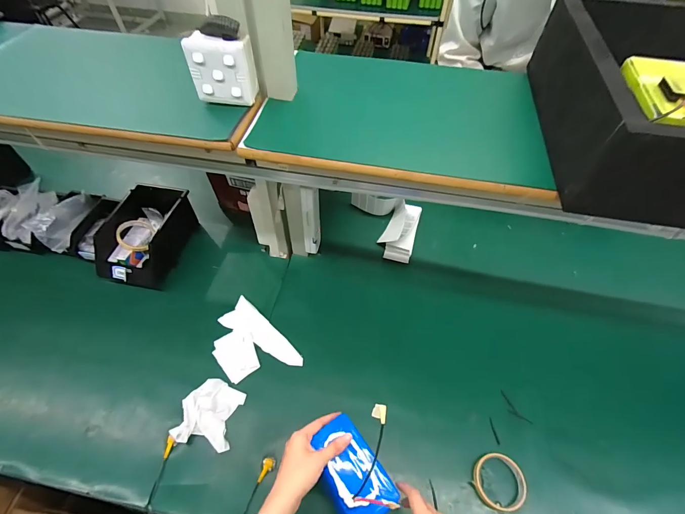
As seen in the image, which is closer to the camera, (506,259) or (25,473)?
(25,473)

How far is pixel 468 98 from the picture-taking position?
1.971 feet

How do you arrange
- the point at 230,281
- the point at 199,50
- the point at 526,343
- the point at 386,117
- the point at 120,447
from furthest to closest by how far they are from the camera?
the point at 230,281 → the point at 526,343 → the point at 120,447 → the point at 386,117 → the point at 199,50

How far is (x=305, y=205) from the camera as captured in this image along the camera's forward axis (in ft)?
2.428

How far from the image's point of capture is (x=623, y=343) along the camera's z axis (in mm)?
793

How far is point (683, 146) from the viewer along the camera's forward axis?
33.0cm

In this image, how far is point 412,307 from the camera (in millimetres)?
819

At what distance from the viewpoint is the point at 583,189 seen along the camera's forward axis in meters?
0.382

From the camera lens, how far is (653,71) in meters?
0.437

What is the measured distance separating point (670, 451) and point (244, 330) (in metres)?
0.927

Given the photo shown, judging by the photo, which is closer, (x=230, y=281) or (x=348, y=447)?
(x=348, y=447)

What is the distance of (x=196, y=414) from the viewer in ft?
2.178

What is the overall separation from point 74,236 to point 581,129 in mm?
1110

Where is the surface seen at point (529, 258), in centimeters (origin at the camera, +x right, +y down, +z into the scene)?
(56.7, 0.5, 101.7)

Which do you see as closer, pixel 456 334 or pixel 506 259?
pixel 456 334

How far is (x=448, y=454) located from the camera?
2.176 ft

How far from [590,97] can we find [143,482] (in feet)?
2.986

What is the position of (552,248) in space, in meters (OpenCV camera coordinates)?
(0.625, -0.026, 0.999)

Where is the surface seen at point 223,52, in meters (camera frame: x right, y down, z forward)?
(-0.164, -0.282, 0.462)

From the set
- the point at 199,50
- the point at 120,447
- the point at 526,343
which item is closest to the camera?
the point at 199,50

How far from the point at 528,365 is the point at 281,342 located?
0.555 m

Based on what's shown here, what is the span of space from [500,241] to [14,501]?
1526 mm

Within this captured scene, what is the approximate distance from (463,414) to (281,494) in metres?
0.428
